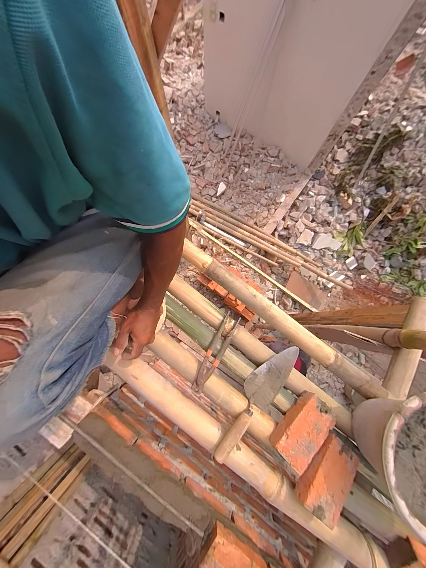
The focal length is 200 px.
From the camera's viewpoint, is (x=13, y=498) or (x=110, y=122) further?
(x=13, y=498)

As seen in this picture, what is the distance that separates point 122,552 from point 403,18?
168.79 inches

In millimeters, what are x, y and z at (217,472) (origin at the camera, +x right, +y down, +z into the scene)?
(16, 652, 690)

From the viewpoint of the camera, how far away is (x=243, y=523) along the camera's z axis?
0.56m

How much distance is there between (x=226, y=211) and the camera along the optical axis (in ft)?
9.01

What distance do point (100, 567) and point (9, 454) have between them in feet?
3.34

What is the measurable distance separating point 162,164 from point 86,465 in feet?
7.91

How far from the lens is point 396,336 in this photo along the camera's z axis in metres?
0.63

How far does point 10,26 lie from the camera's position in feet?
0.24

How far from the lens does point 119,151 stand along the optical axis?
14.9 cm

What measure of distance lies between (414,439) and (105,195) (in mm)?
717

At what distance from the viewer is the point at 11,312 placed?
0.549 ft

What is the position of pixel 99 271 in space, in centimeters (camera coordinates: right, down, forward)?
(-14.0, -1.6, 24.6)

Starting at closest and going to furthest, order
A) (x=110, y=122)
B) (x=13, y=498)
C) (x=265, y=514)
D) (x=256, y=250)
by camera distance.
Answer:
(x=110, y=122)
(x=265, y=514)
(x=13, y=498)
(x=256, y=250)

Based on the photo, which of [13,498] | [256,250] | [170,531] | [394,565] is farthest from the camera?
[256,250]

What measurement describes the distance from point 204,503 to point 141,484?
7.15 inches

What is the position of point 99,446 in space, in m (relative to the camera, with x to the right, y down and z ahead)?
(-0.301, 0.430, 0.526)

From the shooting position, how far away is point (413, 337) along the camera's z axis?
58.8cm

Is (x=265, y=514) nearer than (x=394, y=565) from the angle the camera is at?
No

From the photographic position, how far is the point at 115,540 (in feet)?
4.81

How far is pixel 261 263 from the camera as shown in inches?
106.62

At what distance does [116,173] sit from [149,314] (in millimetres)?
343

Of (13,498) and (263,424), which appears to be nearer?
(263,424)
